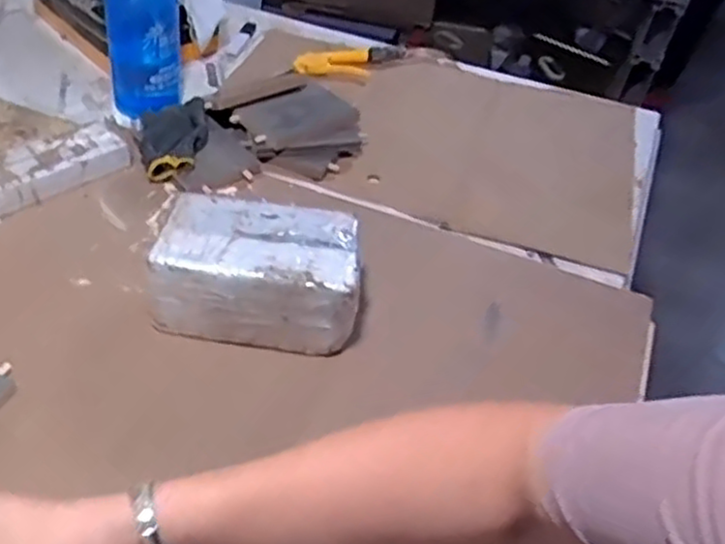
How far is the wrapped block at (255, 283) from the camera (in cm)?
77.5
